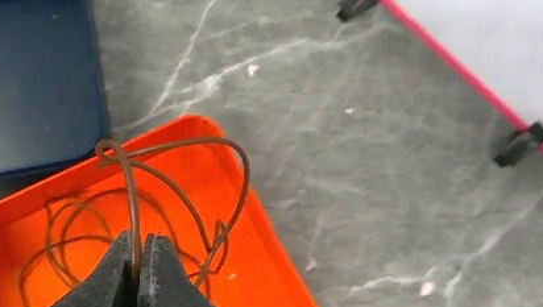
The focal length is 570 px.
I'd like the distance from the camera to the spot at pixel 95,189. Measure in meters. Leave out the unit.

0.384

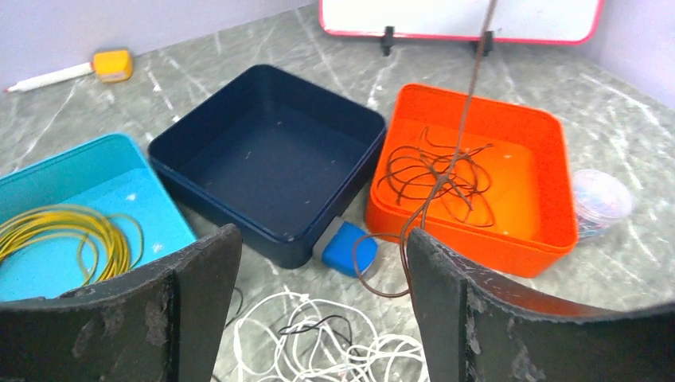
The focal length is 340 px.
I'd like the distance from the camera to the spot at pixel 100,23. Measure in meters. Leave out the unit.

0.459

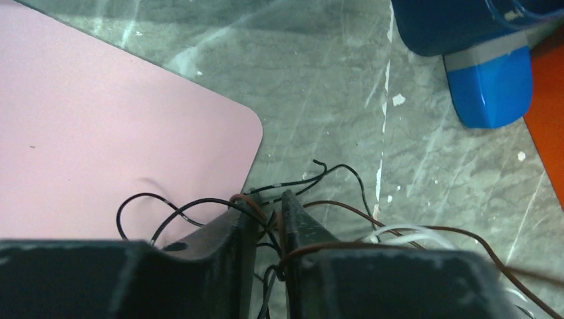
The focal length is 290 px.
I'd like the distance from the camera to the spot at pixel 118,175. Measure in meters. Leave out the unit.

0.132

